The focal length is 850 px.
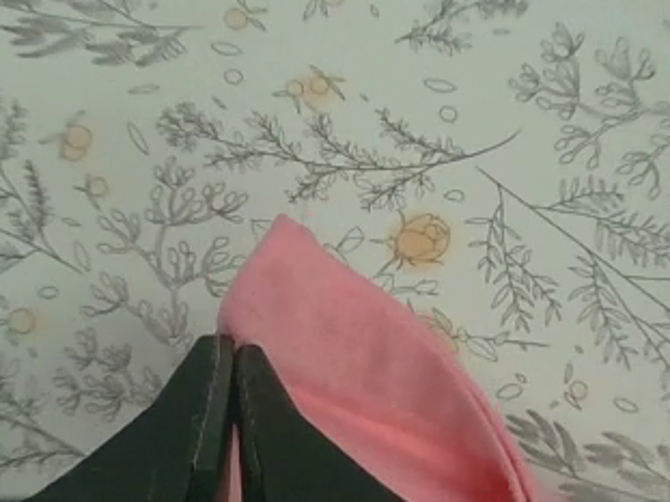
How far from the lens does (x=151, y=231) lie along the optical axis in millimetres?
296

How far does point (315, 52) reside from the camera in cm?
31.4

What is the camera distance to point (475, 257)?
11.97 inches

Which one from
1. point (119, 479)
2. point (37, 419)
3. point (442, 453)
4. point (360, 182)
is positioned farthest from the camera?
point (360, 182)

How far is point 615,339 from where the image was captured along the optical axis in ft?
0.99

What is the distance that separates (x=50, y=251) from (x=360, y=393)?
5.18 inches

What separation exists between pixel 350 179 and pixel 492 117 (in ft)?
0.19

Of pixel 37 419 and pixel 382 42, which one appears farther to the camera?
pixel 382 42

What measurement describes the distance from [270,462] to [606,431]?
0.23 m

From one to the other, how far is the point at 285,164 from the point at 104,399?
0.10m

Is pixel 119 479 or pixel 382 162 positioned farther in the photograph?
pixel 382 162

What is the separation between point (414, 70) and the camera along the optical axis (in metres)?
0.32

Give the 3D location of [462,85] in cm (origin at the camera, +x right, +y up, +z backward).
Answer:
(4.6, 6.0, -31.6)

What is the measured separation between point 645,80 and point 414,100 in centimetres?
8.4

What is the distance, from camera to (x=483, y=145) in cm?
31.2

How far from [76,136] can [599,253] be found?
191 millimetres

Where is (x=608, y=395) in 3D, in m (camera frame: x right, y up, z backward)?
(0.092, -0.049, -0.299)

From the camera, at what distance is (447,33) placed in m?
0.32

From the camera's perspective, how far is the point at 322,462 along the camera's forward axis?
0.295ft

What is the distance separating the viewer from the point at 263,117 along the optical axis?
30.7cm

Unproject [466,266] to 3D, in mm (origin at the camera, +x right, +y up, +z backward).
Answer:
(45, -5, -303)

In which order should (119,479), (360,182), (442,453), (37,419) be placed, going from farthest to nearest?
(360,182) > (37,419) > (442,453) > (119,479)

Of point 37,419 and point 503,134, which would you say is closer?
point 37,419
